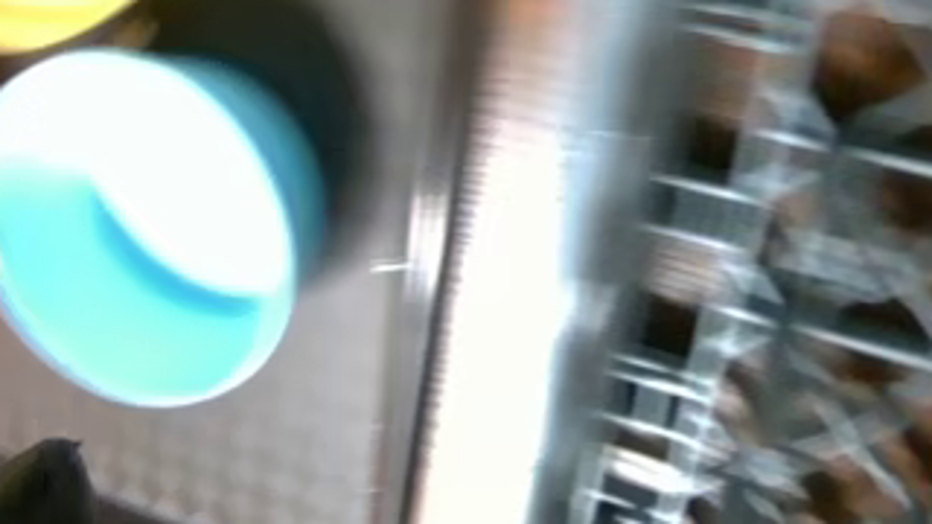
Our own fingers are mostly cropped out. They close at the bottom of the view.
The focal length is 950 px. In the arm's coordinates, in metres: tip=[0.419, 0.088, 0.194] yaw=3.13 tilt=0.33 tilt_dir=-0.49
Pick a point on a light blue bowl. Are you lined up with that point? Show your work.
Light blue bowl: pixel (144, 176)
Going straight down, the gripper lands at: (703, 110)
Error right in the picture ≈ -0.204 m
Error up in the picture ≈ -0.040 m
Picture right, in the arm's axes = (cos(yaw), sin(yaw)) = (cos(3.13), sin(3.13)) = (-1.000, 0.012)
Picture up, in the arm's axes = (-sin(yaw), cos(yaw)) = (-0.012, -1.000)
Move = error right × picture right + error up × picture up = -0.204 × (-1.000, 0.012) + (-0.040) × (-0.012, -1.000) = (0.204, 0.038) m
Target = tip + move = (0.419, 0.088) + (0.204, 0.038) = (0.623, 0.126) m
Length of the move = √(0.204² + 0.038²) = 0.208 m
Lined up (within 0.02 m)? 0.208 ≥ 0.02, so no
